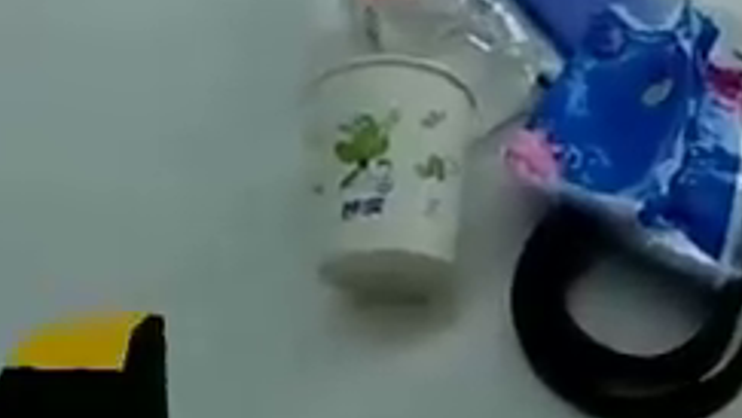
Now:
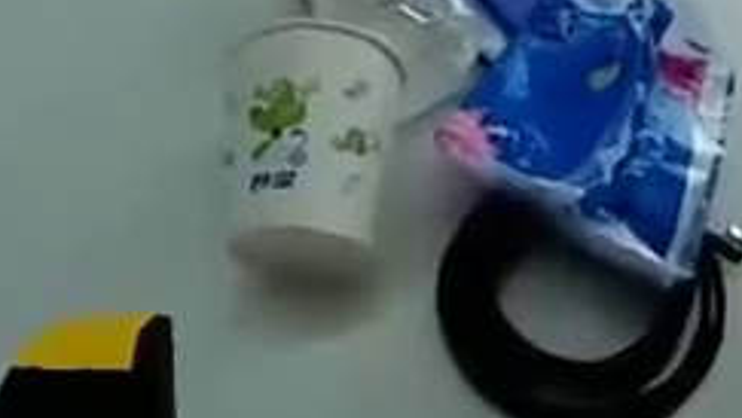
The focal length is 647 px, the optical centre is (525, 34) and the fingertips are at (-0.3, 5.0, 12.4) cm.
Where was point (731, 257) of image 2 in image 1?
out of view
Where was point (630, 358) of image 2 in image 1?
[688, 352]
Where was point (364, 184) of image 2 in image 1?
[445, 207]
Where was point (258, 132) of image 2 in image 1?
[344, 164]
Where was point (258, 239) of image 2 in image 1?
[350, 262]
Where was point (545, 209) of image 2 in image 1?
[607, 222]
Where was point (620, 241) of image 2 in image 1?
[676, 247]
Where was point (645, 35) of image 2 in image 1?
[694, 51]
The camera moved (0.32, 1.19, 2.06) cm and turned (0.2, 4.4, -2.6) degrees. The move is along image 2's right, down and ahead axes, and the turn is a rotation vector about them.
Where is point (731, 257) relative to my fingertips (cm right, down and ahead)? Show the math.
Match in image 1: out of view, so can't triangulate
Depth by eye: about 25.1 cm
Right of the camera: about 8.6 cm
Down from the camera: about 9.4 cm
From the fingertips = (right, down, depth) - fingertips = (8.6, 9.4, 25.1) - (-0.3, 5.0, 12.4) = (8.9, 4.4, 12.7) cm
Between the fingers? no
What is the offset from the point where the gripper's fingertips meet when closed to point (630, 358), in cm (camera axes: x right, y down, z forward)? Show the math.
Match in image 1: (688, 352)
Lens distortion: too large to triangulate
Depth by eye: about 21.4 cm
Right of the camera: about 3.8 cm
Down from the camera: about 11.9 cm
From the fingertips = (right, down, depth) - fingertips = (3.8, 11.9, 21.4) - (-0.3, 5.0, 12.4) = (4.1, 6.9, 9.0) cm
Between the fingers? no
